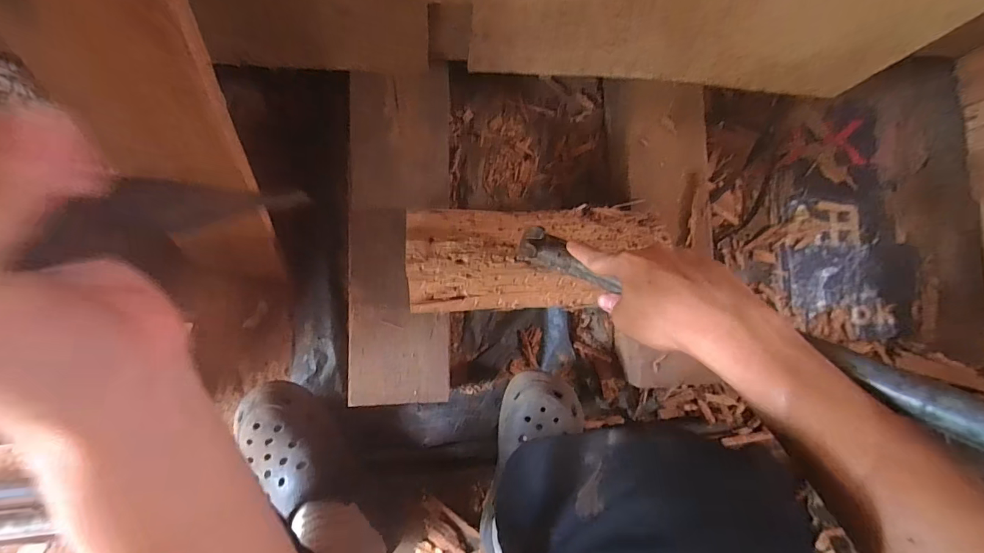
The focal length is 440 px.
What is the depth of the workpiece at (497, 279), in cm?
50.0
